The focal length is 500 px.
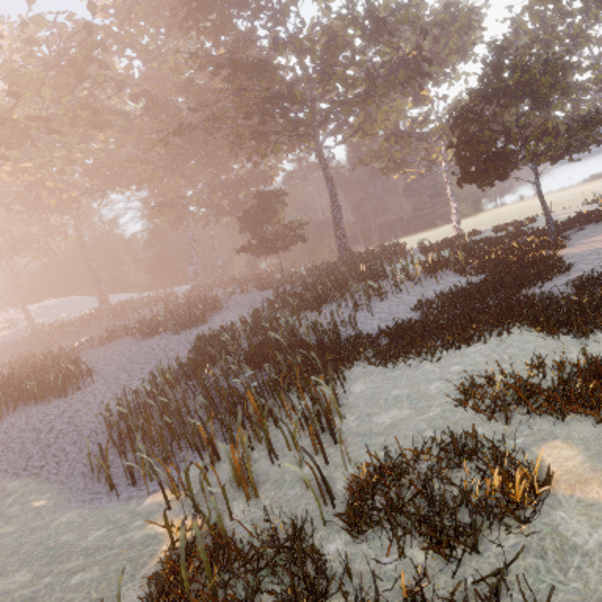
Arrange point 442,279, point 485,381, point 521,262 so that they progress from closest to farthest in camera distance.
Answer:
point 485,381, point 521,262, point 442,279

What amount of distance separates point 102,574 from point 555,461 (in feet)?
22.1

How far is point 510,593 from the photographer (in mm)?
5193

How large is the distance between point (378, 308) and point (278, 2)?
23035 millimetres

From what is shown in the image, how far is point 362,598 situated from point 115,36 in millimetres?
53784

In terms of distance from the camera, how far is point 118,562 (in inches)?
320

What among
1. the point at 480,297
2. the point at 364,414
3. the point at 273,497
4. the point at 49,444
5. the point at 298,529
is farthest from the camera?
the point at 49,444

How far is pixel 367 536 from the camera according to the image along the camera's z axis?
6.72 metres

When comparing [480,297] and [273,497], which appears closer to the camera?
[273,497]

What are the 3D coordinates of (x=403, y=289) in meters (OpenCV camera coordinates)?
(4.69, -0.63, 22.83)

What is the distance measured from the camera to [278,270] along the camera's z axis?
54079mm

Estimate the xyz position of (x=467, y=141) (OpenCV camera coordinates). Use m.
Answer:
(7.51, -7.21, 21.91)

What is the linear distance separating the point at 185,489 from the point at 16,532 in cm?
444

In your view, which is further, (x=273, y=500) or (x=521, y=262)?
(x=521, y=262)

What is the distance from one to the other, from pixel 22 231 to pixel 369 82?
49767 millimetres

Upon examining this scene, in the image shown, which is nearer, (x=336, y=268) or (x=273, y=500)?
(x=273, y=500)

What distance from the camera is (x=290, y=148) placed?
138ft

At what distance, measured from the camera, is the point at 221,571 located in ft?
22.5

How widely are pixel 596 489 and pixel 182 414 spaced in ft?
41.9

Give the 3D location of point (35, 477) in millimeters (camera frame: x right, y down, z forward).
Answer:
(-7450, 4868, 14644)

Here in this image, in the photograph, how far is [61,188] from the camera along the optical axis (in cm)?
4801

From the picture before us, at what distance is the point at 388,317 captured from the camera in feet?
60.1

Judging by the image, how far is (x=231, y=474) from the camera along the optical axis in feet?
32.8
